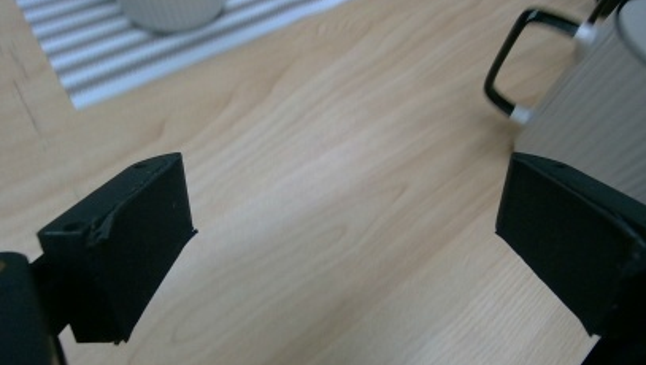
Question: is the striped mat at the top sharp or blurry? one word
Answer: Blurry

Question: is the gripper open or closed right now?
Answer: It's open, with a wide gap between the two black fingers.

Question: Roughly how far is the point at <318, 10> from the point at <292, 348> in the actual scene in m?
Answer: 0.281 meters.

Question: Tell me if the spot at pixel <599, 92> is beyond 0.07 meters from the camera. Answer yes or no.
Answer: Yes.

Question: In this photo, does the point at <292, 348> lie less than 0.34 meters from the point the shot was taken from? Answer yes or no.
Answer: Yes.

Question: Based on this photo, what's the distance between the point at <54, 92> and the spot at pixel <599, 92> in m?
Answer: 0.337 meters.

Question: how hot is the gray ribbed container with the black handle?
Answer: Can't tell from a photo.

